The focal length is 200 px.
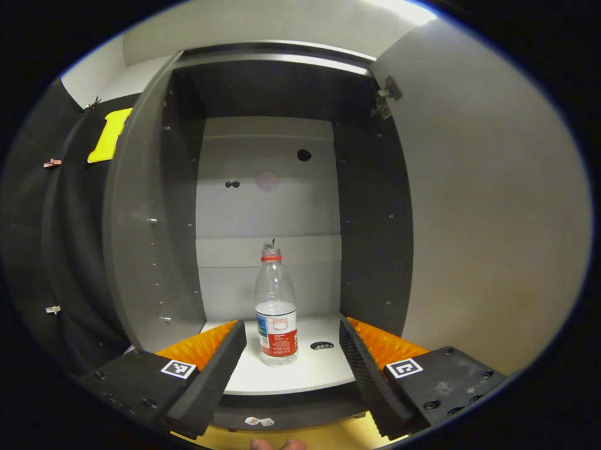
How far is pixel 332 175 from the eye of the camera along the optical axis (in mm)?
513

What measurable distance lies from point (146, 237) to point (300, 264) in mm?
346

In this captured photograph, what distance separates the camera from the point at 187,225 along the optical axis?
36.7 cm

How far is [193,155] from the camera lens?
15.28 inches

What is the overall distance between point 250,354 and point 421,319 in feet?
0.997

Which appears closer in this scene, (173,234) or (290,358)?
(290,358)

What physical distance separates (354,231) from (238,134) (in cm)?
40.7

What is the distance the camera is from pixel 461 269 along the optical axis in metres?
0.158

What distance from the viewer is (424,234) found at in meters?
0.221

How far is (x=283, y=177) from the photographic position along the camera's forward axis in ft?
1.585

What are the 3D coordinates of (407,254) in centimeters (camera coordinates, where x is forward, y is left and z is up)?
(25.8, -15.5, -4.7)

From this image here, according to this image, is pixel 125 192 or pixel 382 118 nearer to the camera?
pixel 125 192

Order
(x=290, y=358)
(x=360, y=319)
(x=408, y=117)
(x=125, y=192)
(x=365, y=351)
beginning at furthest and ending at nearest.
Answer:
(x=360, y=319) → (x=290, y=358) → (x=408, y=117) → (x=125, y=192) → (x=365, y=351)

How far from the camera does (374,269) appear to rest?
34.6 centimetres

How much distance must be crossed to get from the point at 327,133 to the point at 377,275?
1.478 ft

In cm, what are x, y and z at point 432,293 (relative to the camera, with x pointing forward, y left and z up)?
(19.6, -16.6, -9.5)

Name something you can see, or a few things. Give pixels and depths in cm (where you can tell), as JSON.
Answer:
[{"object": "lone grey cabinet", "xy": [375, 207], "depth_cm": 34.6}, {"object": "clear plastic red-capped bottle", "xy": [276, 310]}]

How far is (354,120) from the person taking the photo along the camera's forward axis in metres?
0.388
